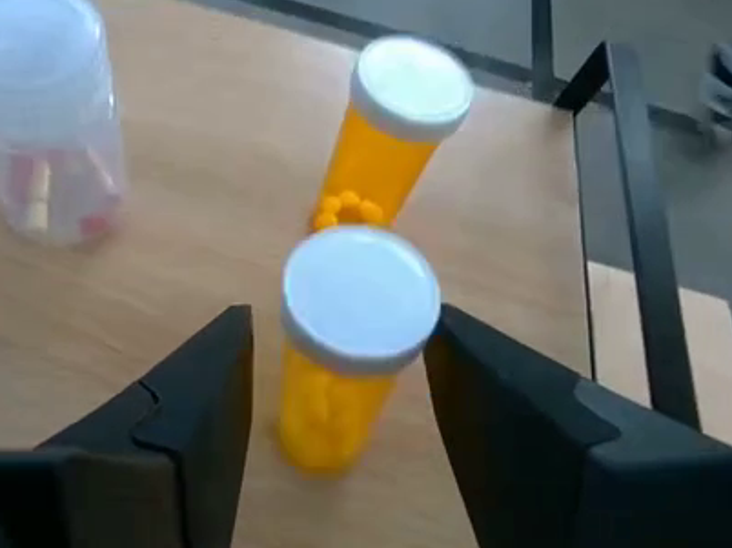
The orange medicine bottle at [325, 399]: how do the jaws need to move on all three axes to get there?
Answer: left by 0 cm; down by 1 cm; back by 1 cm
